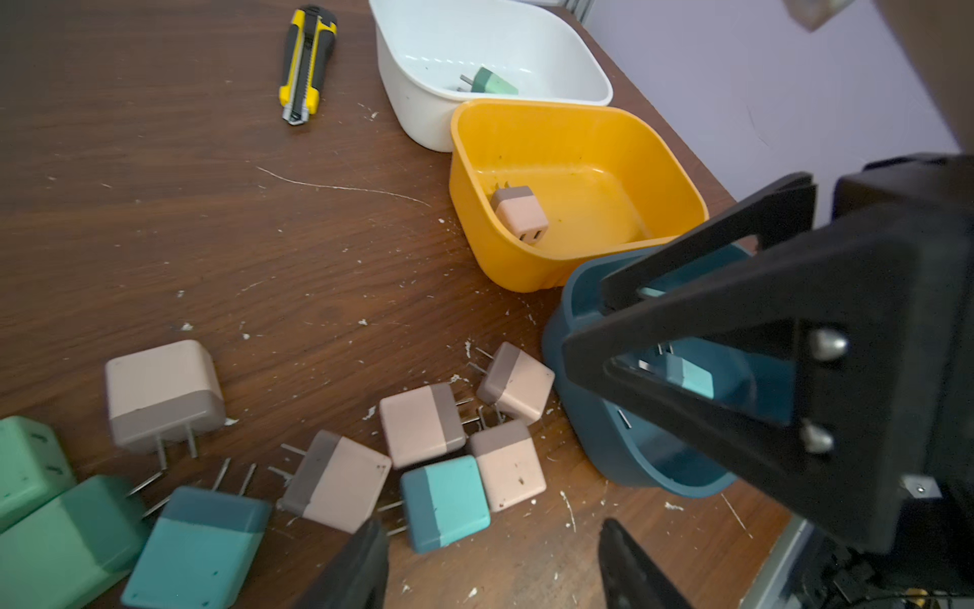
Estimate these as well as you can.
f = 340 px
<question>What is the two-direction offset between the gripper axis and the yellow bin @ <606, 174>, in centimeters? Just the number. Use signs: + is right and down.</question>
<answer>[14.5, -6.0]</answer>
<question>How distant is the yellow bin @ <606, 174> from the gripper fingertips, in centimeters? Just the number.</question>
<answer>41.6</answer>
